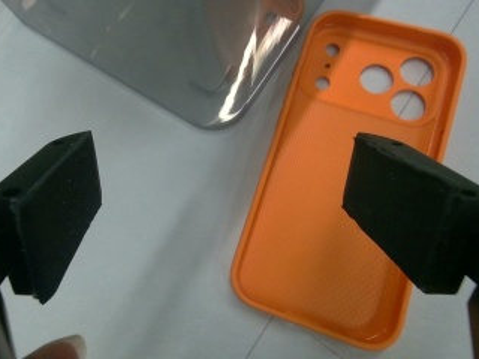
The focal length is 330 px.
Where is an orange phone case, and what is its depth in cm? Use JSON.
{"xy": [316, 275], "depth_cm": 14.9}
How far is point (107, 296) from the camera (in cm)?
15.8
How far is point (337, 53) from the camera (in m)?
0.174
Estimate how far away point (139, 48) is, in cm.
18.6
